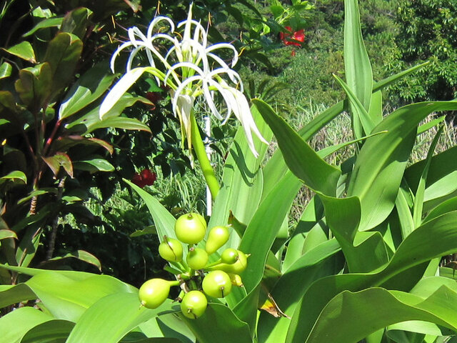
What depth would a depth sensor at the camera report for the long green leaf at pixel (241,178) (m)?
1.53 m
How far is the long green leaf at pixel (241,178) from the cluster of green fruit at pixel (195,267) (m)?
0.34 m
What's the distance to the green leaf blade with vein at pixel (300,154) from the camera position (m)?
1.35 m
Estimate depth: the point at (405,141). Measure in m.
1.49 m
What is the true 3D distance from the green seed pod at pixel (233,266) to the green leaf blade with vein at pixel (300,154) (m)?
0.21 m
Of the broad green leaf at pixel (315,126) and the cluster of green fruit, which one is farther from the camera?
the broad green leaf
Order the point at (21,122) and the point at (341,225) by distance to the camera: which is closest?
the point at (341,225)
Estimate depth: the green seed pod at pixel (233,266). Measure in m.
1.26 m
